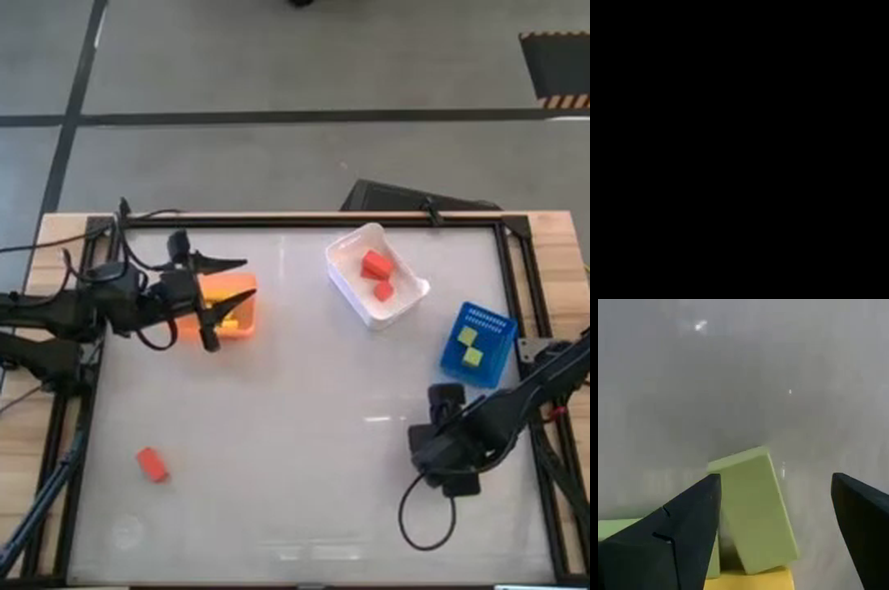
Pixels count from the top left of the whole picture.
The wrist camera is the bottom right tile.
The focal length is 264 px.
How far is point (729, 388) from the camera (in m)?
0.126
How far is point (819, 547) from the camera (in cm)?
15.6
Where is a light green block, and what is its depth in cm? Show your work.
Location: (752, 511)
Endpoints: (724, 520), (783, 502)
Size in pixels = √((783 - 724)² + (520 - 502)²) = 62 px
Real size ≈ 3.1 cm
Distance from the camera = focal length × real size / size in pixels = 264 × 3.1 / 62 = 13.2 cm
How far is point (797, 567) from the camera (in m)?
0.158
